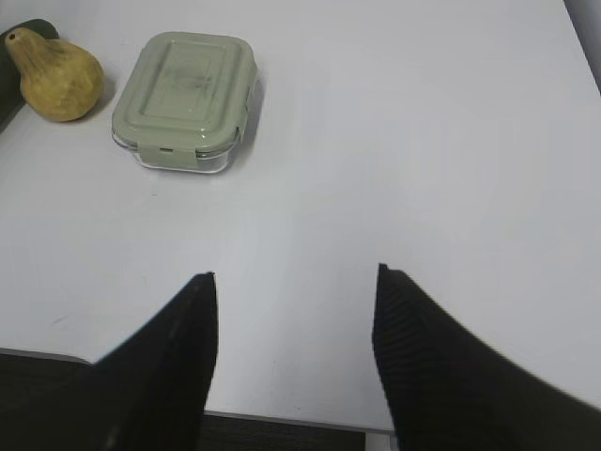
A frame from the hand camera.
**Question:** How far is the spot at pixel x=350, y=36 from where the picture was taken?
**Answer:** 53.1 centimetres.

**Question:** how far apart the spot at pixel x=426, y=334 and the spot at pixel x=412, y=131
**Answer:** 38.9 centimetres.

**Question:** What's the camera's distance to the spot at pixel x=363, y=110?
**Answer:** 46.6 centimetres.

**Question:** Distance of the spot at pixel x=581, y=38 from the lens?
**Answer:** 56.6 centimetres.

